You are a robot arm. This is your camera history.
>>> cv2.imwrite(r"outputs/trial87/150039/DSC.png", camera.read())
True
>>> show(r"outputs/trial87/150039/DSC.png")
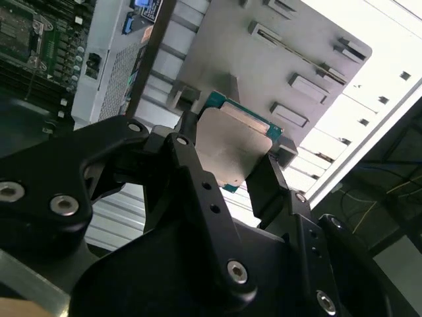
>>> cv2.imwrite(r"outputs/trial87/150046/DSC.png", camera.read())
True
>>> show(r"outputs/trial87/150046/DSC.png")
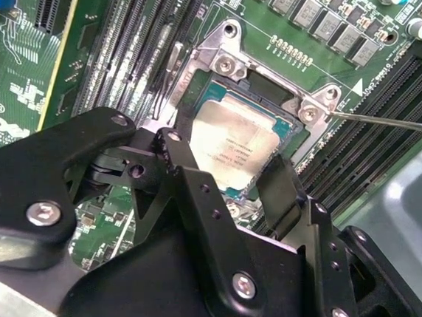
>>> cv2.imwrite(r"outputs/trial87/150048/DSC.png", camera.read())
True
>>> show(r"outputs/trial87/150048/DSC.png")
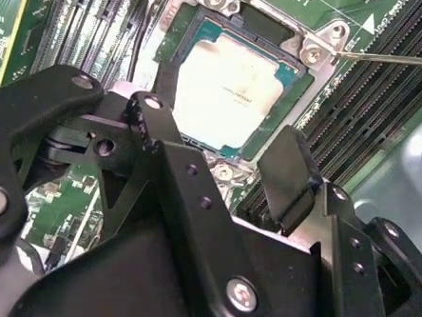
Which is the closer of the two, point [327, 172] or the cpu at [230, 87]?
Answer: The cpu at [230, 87]
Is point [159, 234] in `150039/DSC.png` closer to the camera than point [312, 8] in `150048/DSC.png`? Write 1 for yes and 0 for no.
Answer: 1
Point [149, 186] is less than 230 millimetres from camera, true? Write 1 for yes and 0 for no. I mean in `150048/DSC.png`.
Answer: 1
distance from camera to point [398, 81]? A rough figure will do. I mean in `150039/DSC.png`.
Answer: 369 millimetres
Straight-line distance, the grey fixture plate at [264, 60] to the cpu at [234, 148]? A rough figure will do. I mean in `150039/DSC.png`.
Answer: 252 millimetres
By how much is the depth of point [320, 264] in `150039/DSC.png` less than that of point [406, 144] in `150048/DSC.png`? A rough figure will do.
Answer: 105 millimetres
